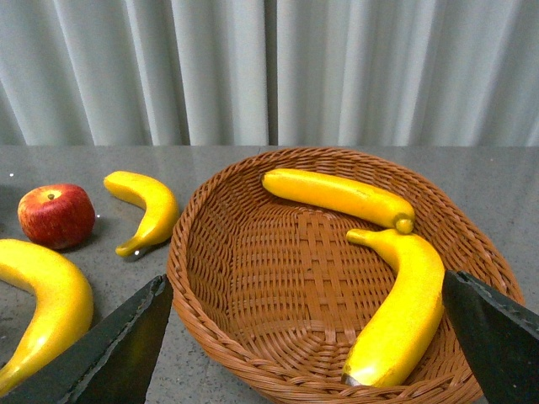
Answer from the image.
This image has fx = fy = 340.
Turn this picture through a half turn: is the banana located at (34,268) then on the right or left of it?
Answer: right
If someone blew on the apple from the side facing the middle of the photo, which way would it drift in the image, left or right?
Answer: left
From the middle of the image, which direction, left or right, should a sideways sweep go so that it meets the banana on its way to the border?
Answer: left
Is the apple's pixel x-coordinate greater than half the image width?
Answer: no
